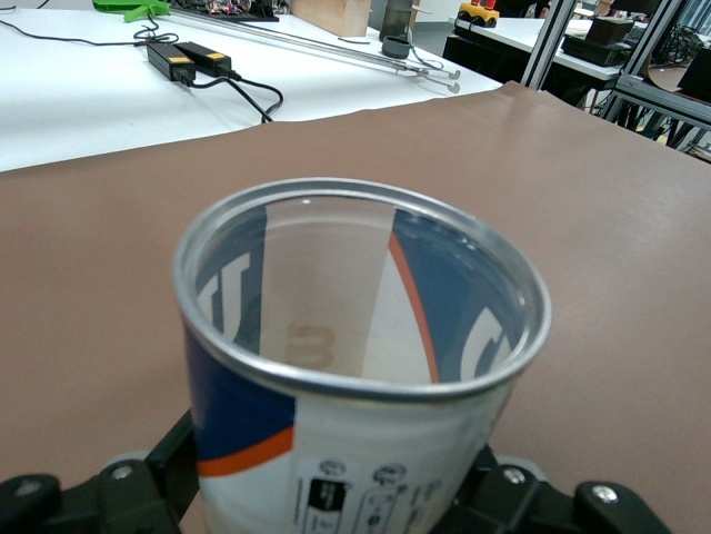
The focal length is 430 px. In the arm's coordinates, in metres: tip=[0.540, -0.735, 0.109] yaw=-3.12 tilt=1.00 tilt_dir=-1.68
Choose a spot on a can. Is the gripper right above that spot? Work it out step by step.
Can: pixel (363, 322)
Spot straight below the gripper: below the image
Gap right in the image: about 0.008 m
Gap up in the image: about 0.030 m
Image right, in the arm's axes = (cos(yaw), sin(yaw)) = (cos(-3.12), sin(-3.12)) = (-1.000, -0.022)
Image up, in the arm's axes = (-sin(yaw), cos(yaw)) = (0.022, -1.000)
Move = gap right * image right + gap up * image up = 0.008 * (-1.000, -0.022) + 0.030 * (0.022, -1.000) = (-0.007, -0.030) m
Goal = tip + move = (0.540, -0.735) + (-0.007, -0.030) = (0.533, -0.765) m
Distance to move = sqrt((-0.007)^2 + (-0.030)^2) = 0.031 m
Lined up (within 0.02 m)? 0.031 >= 0.02, so no
